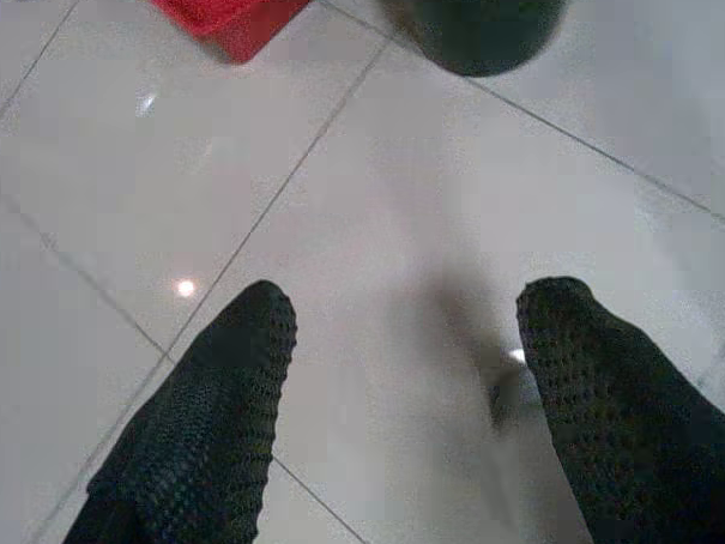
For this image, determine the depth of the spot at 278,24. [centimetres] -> 70.0
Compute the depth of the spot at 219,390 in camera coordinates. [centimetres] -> 6.3
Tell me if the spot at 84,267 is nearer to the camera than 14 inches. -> Nope.
